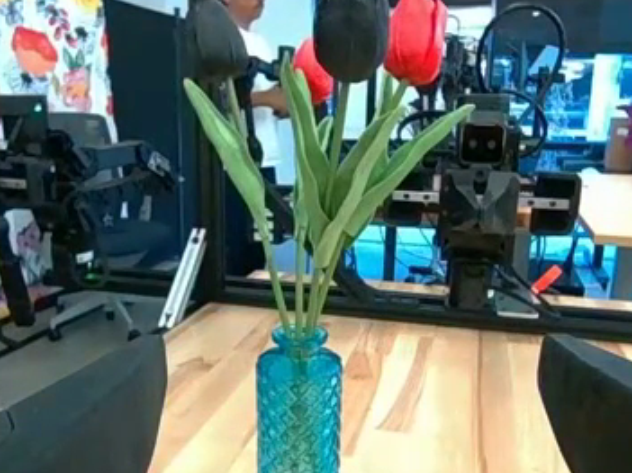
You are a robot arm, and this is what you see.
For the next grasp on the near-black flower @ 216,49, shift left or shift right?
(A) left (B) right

A

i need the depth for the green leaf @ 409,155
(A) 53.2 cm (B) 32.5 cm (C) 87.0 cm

B

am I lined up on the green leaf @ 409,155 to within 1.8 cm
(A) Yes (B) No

B

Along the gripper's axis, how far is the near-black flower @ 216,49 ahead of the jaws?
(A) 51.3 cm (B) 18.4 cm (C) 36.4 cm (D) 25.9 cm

D

